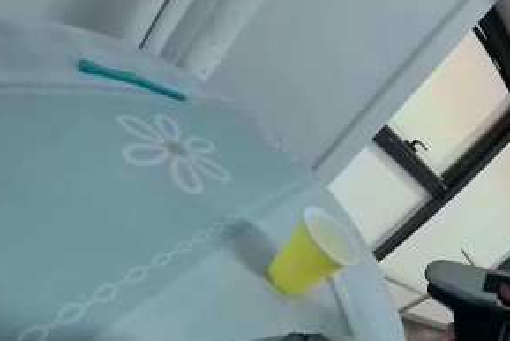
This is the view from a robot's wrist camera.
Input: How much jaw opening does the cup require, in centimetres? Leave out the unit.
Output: 5.5
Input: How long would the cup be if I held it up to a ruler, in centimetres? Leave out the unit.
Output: 9.1
